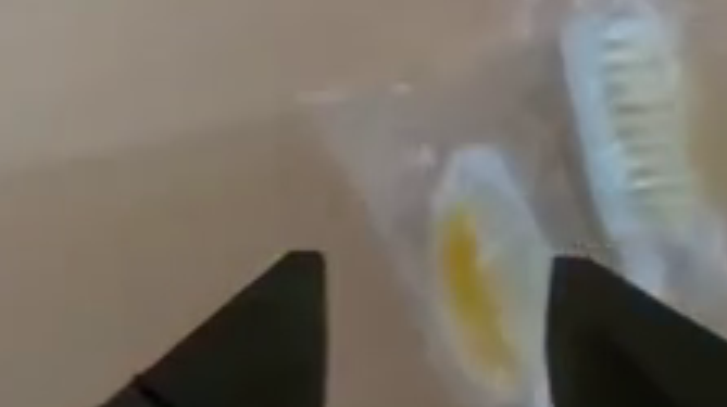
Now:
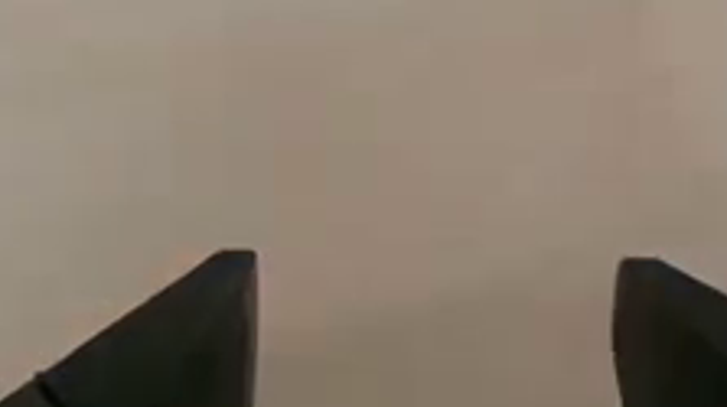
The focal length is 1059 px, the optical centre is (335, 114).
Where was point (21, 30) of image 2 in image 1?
out of view
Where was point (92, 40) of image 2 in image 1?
out of view
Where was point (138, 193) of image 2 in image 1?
out of view
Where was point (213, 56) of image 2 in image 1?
out of view
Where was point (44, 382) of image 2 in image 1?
on the gripper
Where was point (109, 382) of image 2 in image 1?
on the gripper
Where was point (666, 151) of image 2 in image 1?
out of view
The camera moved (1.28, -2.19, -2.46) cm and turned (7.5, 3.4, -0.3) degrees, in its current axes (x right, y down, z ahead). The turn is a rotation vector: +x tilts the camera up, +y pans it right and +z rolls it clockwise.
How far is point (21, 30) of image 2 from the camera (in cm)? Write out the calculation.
Match in image 1: out of view, so can't triangulate
Estimated depth ≈ 16.9 cm
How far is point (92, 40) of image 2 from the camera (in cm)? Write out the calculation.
Match in image 1: out of view, so can't triangulate
Estimated depth ≈ 17.0 cm
